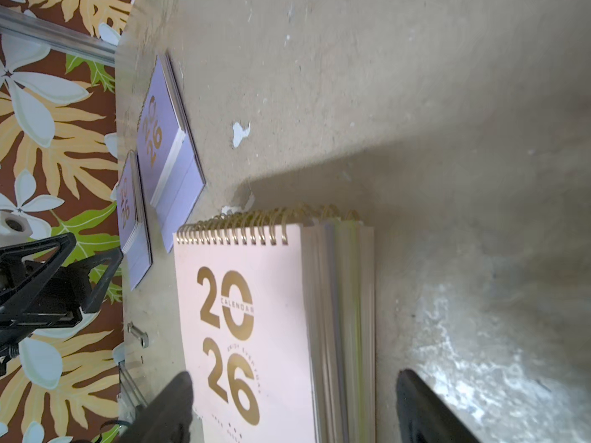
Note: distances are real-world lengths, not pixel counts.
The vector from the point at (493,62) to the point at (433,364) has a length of 12 cm.
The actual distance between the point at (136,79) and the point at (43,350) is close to 58 cm.
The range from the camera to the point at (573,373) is 10 cm.
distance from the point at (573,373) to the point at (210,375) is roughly 19 cm
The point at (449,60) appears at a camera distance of 13 cm.
